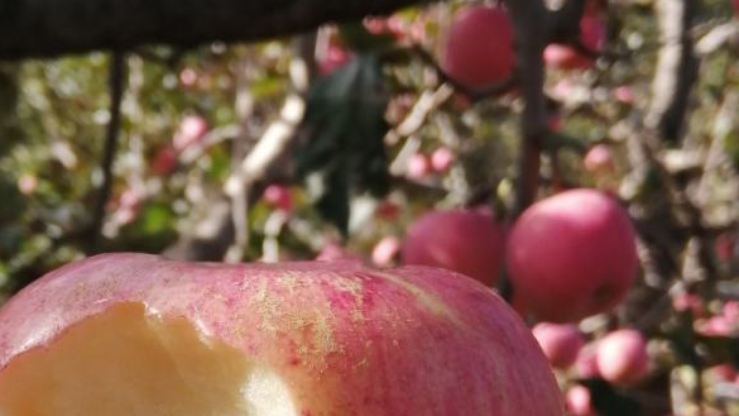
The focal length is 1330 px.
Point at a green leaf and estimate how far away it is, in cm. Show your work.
Pixel: (344, 137)
Edge pixels: (336, 226), (358, 55)
Size in pixels = sqrt((358 - 336)^2 + (226 - 55)^2) = 172 px
Real size ≈ 8.5 cm
Depth = focal length * real size / size in pixels = 1330 * 8.5 / 172 = 65.7 cm
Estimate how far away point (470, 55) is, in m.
0.805
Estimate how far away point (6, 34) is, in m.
0.664
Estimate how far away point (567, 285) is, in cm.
56.2
